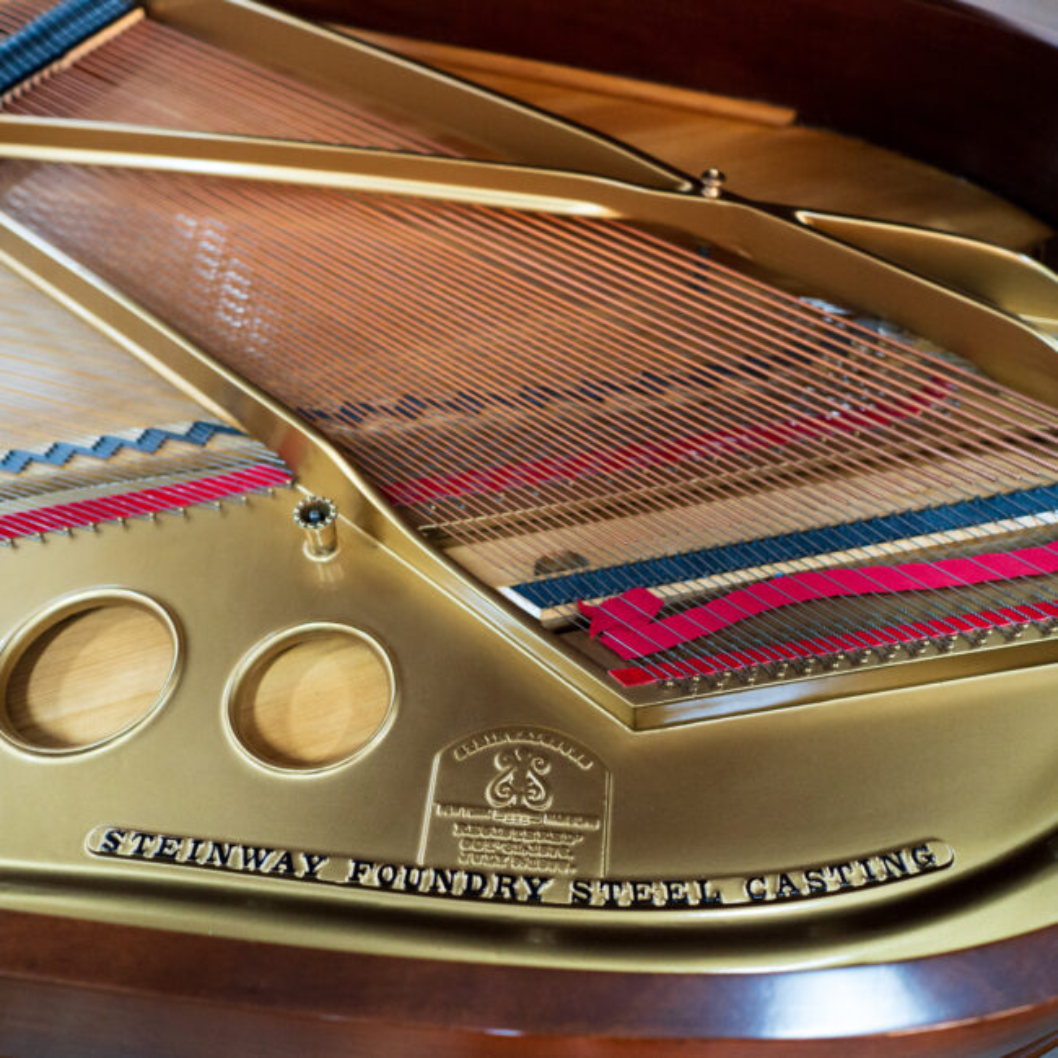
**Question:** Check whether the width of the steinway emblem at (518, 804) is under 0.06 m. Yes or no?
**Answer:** no

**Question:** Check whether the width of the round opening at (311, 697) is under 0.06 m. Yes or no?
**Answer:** no

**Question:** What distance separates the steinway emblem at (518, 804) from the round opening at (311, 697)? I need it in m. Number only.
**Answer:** 0.124

